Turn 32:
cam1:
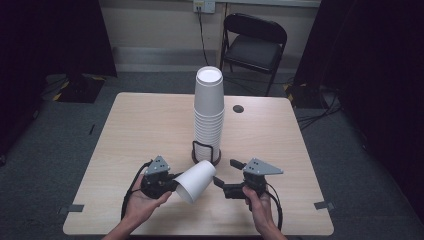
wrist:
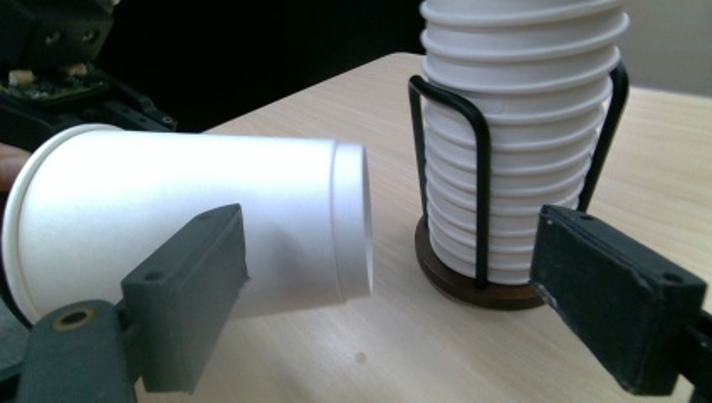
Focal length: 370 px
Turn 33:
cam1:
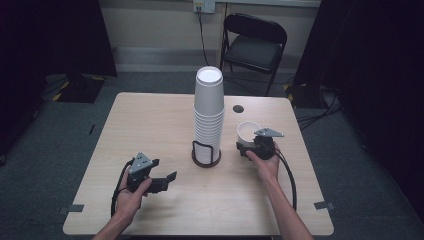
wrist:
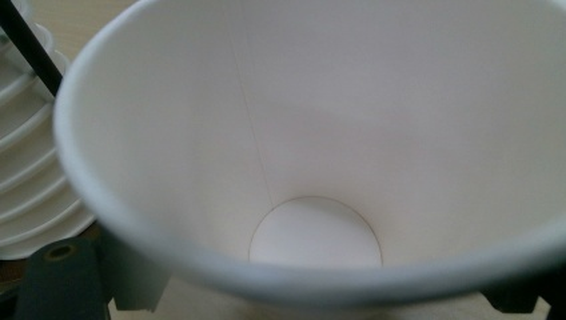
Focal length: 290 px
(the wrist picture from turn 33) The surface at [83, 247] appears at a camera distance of 6 centimeters.
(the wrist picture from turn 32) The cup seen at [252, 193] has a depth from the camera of 12 centimeters.
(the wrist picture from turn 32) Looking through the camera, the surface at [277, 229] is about 12 centimeters away.
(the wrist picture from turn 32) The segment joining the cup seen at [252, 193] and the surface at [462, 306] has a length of 16 centimeters.
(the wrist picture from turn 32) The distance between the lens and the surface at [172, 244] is 7 centimeters.
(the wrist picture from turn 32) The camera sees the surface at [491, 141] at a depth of 17 centimeters.
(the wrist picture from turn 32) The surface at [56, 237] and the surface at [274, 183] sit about 7 centimeters from each other.
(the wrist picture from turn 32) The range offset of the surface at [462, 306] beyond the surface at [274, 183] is 10 centimeters.
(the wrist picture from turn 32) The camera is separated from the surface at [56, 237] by 11 centimeters.
